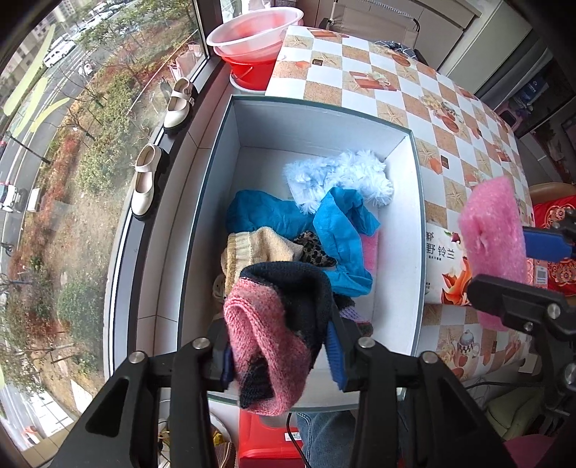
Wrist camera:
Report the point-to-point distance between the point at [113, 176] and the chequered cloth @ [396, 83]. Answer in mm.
~1884 millimeters
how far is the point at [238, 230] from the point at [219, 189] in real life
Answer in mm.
~49 millimeters
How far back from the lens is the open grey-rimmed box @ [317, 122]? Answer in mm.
~220 millimeters
